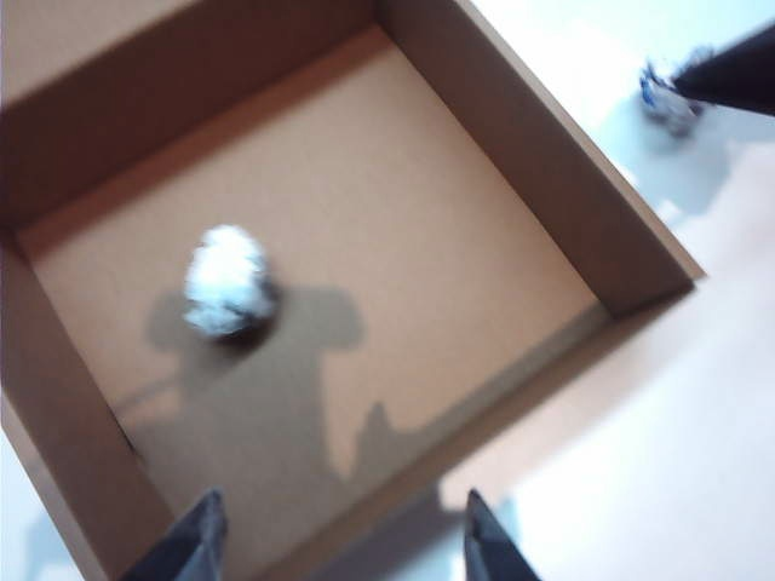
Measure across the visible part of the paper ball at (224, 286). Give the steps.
True span ~ 4.3 cm
Endpoints: (211, 229), (235, 332)
Span in the image = sqrt((235 - 211)**2 + (332 - 229)**2) = 106 px
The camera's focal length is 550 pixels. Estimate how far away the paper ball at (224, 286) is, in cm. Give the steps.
Depth = focal length * true span / span in the image = 550 * 4.3 / 106 = 22.3 cm
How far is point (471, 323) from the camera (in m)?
0.236
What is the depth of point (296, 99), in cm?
25.8
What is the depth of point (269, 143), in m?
0.252
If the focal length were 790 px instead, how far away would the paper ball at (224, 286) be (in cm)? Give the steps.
Depth = focal length * true span / span in the image = 790 * 4.3 / 106 = 32.0 cm
